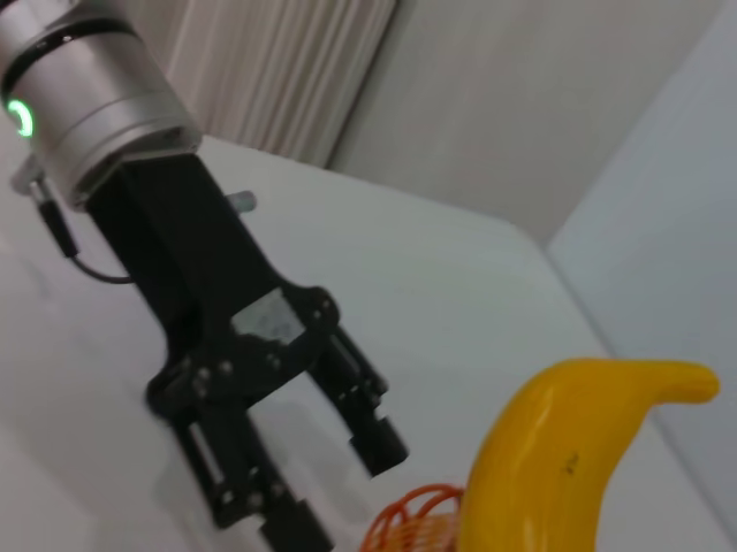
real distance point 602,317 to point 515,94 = 57.0 centimetres
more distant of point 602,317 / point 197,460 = point 602,317
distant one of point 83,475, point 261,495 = point 83,475
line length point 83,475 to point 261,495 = 12.2 centimetres
